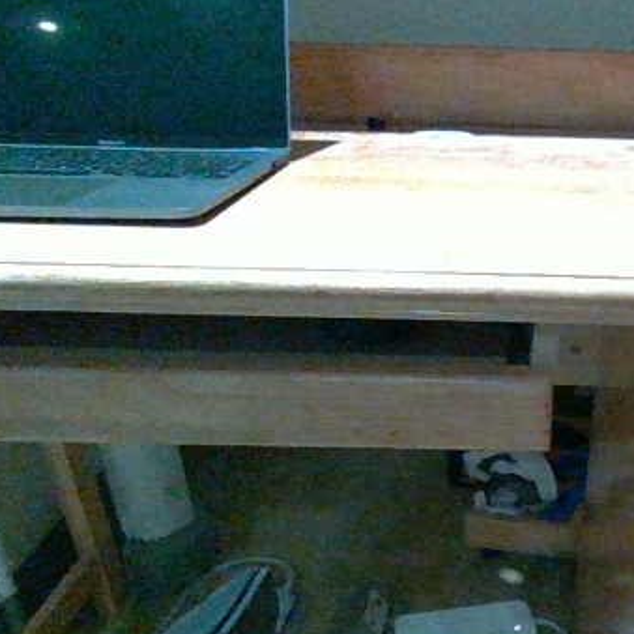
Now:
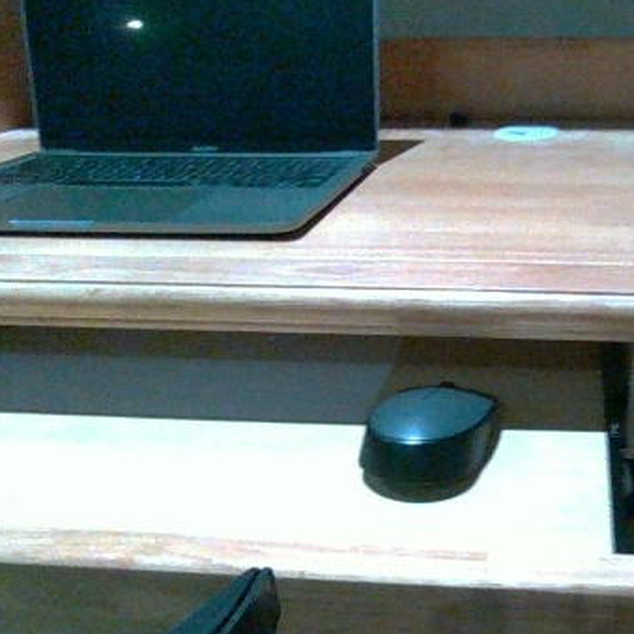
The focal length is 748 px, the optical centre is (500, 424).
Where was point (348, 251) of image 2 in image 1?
[251, 238]
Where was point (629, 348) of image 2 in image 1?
[529, 330]
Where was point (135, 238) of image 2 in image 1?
[30, 224]
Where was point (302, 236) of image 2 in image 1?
[204, 223]
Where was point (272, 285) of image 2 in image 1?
[169, 266]
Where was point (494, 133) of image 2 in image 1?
[409, 136]
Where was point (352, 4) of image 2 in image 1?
[262, 3]
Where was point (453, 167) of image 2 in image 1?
[365, 165]
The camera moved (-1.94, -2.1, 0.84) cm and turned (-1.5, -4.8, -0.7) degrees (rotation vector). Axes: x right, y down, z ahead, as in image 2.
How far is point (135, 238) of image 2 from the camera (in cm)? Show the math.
Same point in image 1: (30, 224)
Lens distortion: small
Without the rotation = (30, 224) rotated by (1.5, 4.8, 0.7) degrees = (113, 208)
Parallax in y = 208 − 238 = -30 px
Pixels from centre = 208 − 424 = -216 px
Depth = (focal length × move down − pixels from centre × move ahead) ÷ parallax = (748 × (-2.1) − (-216) × 0.84) ÷ (-30) = (-1570.8 − (-181.44)) ÷ (-30) = -1389.36 ÷ (-30) = 46.3 cm
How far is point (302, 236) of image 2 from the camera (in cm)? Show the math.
Same point in image 1: (204, 223)
Lens distortion: small
Without the rotation = (204, 223) rotated by (1.5, 4.8, 0.7) degrees = (275, 205)
Parallax in y = 205 − 236 = -31 px
Pixels from centre = 205 − 424 = -219 px
Depth = (focal length × move down − pixels from centre × move ahead) ÷ parallax = (748 × (-2.1) − (-219) × 0.84) ÷ (-31) = (-1570.8 − (-183.96)) ÷ (-31) = -1386.84 ÷ (-31) = 44.7 cm
